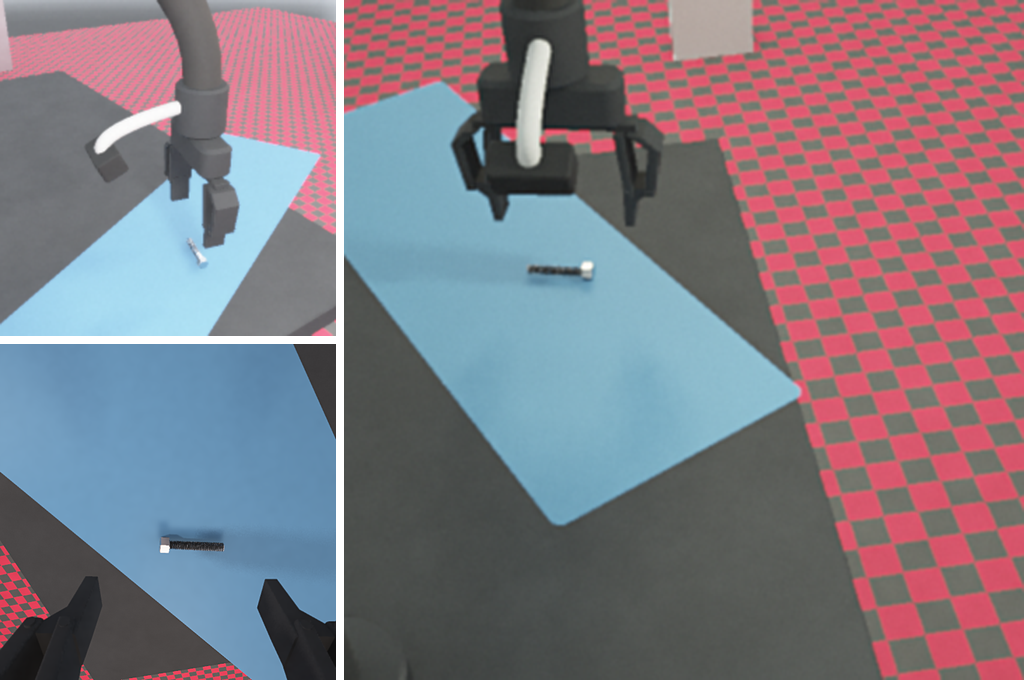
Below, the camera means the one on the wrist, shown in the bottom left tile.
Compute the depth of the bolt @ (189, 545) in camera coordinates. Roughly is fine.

7 in

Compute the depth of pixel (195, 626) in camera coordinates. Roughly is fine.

10 in

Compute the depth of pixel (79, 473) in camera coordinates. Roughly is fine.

7 in

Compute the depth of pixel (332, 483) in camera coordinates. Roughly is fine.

7 in

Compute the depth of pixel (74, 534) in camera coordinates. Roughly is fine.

7 in

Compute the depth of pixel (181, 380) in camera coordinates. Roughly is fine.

6 in

